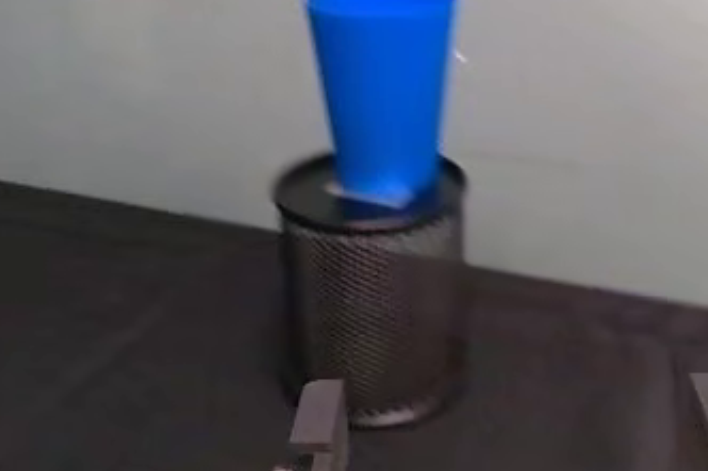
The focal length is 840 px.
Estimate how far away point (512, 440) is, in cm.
35.3
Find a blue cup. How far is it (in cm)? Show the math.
Pixel: (382, 33)
Endpoints: (325, 92), (444, 92)
Span in pixels = 444 - 325 = 119 px
Actual span ≈ 4.8 cm
Distance from the camera = focal length * actual span / span in pixels = 840 * 4.8 / 119 = 33.9 cm
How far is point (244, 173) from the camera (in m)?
0.872
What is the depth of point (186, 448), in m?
0.349
